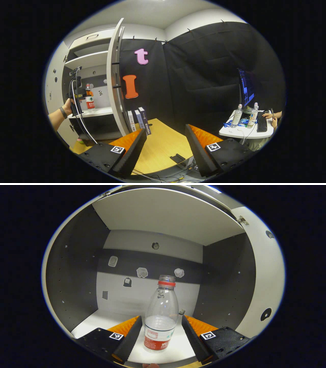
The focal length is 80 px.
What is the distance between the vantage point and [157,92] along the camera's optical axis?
115.5 cm

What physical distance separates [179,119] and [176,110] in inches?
7.04

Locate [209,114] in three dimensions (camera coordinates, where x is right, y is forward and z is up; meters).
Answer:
(0.561, 0.834, -0.287)

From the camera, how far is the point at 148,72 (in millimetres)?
1092

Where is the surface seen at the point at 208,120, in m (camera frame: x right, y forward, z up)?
(0.563, 0.851, -0.387)

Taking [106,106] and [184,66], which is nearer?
[106,106]

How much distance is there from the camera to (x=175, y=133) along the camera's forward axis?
0.744 m

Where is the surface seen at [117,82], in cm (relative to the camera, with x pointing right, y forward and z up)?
(-29.0, 45.1, 8.1)

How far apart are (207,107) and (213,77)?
1.334 feet

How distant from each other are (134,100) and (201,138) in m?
1.003

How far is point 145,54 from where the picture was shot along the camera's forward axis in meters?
1.065

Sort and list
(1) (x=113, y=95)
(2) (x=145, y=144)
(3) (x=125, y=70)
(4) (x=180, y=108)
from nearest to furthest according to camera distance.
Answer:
(1) (x=113, y=95)
(2) (x=145, y=144)
(3) (x=125, y=70)
(4) (x=180, y=108)

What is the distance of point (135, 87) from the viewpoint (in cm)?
100.3

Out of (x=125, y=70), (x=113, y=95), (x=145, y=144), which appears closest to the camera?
(x=113, y=95)

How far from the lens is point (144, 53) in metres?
1.055

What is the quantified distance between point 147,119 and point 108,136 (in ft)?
2.243

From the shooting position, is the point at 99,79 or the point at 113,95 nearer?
the point at 113,95

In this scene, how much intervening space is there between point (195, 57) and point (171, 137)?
1.069 m

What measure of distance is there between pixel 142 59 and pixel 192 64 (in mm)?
695

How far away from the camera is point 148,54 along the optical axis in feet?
3.573

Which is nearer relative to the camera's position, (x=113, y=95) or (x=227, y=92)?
(x=113, y=95)

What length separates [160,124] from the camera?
0.986 metres

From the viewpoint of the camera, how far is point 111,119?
2.353ft
